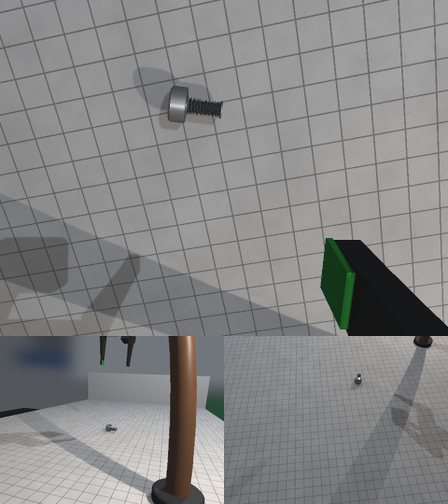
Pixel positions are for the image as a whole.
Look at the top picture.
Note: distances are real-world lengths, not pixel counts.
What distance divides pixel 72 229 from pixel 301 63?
26.7cm

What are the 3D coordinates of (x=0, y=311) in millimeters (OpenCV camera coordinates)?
(-241, 154, 429)

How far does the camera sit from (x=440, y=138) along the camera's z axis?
1.215 ft

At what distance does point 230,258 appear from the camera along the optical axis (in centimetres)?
40.9

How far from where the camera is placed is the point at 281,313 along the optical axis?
42.9 centimetres

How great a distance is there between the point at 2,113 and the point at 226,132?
0.668 ft

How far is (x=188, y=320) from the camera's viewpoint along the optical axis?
1.419 ft

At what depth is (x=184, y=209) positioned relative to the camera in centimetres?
39.2

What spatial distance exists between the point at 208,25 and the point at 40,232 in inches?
10.11

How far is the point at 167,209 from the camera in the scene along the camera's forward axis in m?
0.392

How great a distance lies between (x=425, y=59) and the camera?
0.349 m

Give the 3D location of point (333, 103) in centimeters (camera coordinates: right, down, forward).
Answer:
(9.5, -5.6, 36.0)

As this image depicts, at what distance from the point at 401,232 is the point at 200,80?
24.0cm

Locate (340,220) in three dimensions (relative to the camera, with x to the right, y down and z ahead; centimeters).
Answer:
(11.1, 5.0, 39.5)

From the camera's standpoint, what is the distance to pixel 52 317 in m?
0.432

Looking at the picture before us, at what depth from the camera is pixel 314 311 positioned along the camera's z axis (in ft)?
1.405
